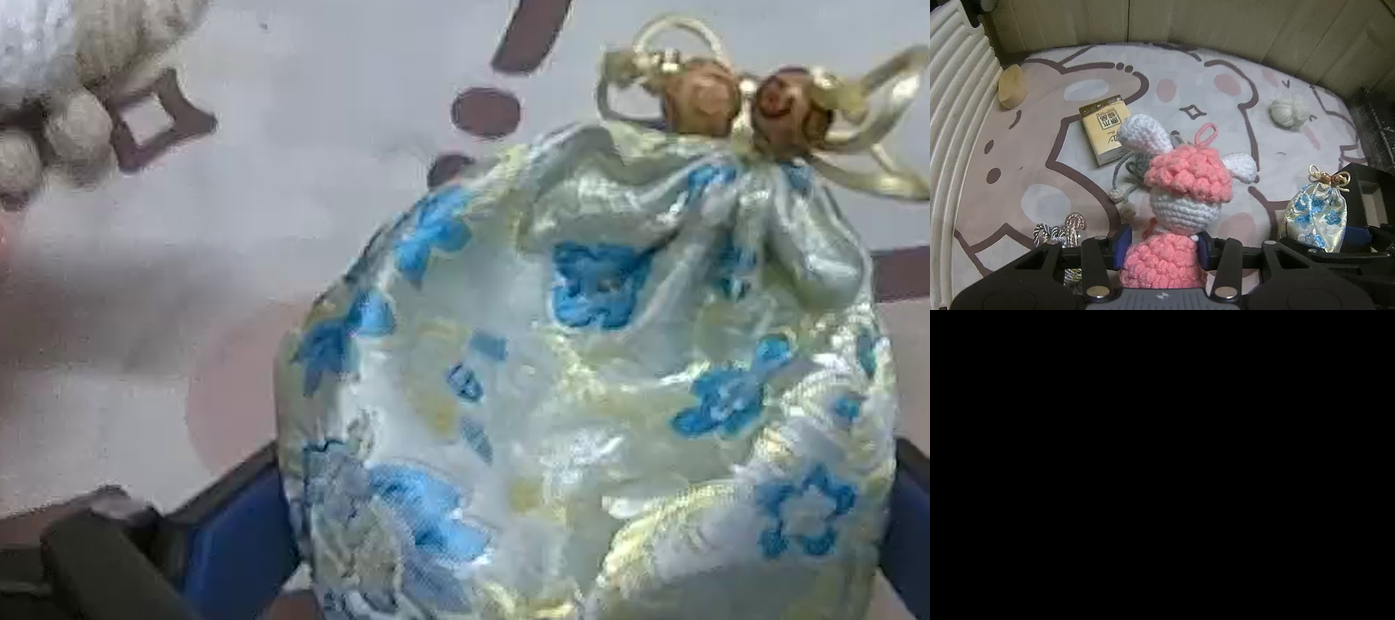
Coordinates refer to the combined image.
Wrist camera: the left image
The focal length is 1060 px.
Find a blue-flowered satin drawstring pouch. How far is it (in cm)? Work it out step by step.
Pixel: (590, 435)
Opposite edges: (290, 345), (899, 418)
Span in pixels = √((899 − 290)² + (418 − 345)²) = 613 px
True span ≈ 7.3 cm
Depth = focal length × true span ÷ span in pixels = 1060 × 7.3 ÷ 613 = 12.6 cm
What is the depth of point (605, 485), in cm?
11.5
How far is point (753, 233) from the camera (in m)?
0.125
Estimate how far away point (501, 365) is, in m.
0.123
